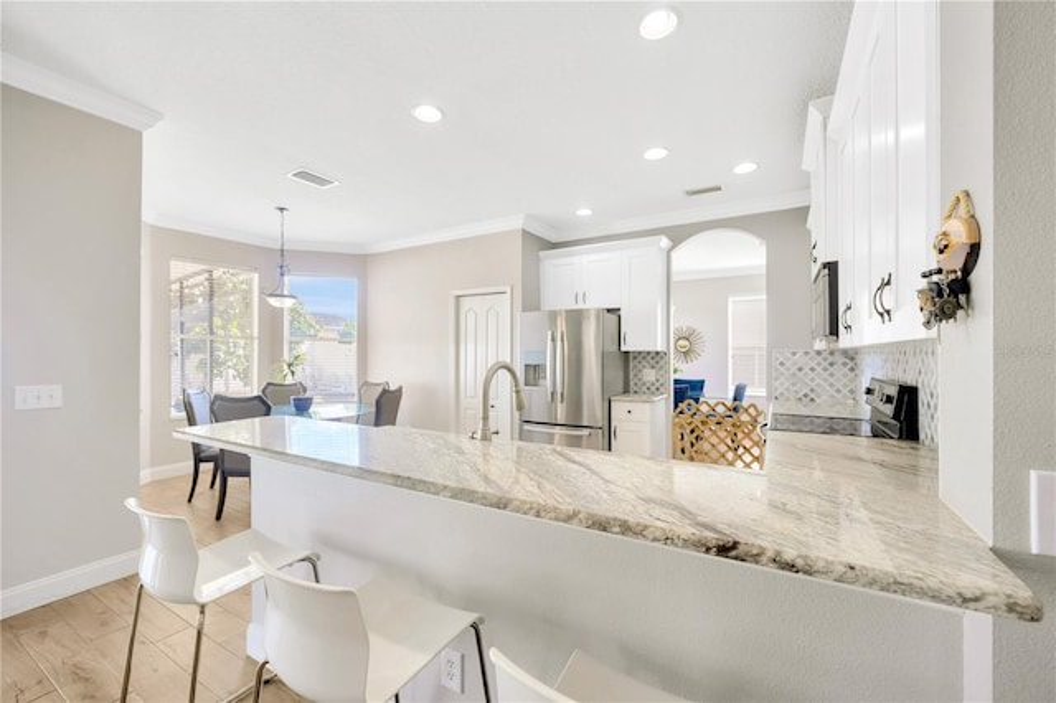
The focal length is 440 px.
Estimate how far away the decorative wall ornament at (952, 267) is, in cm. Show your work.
Edges: (963, 189), (936, 327)
Actual size ≈ 21.3 cm
Size in pixels = √((963 - 936)² + (327 - 189)²) = 141 px
Distance from the camera = focal length · actual size / size in pixels = 440 · 21.3 / 141 = 66.5 cm
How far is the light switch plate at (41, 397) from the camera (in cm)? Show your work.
Edges: (14, 398), (63, 395)
Actual size ≈ 23.9 cm
Size in pixels = √((63 - 14)² + (398 - 395)²) = 49 px
Distance from the camera = focal length · actual size / size in pixels = 440 · 23.9 / 49 = 214.6 cm
